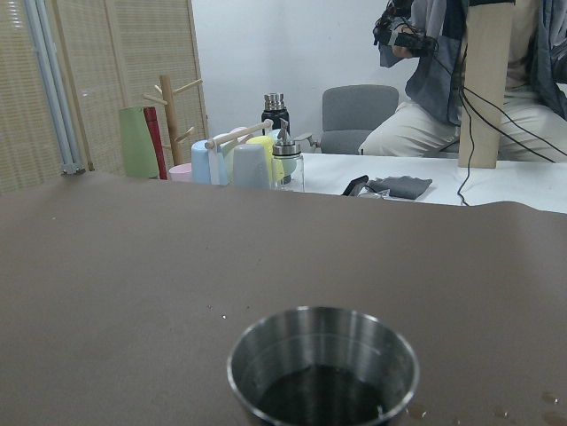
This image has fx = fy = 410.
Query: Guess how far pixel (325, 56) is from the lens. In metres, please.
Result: About 2.412 m.
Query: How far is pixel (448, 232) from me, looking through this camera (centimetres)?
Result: About 49.2 cm.
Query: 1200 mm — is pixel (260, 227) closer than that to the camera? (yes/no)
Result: Yes.
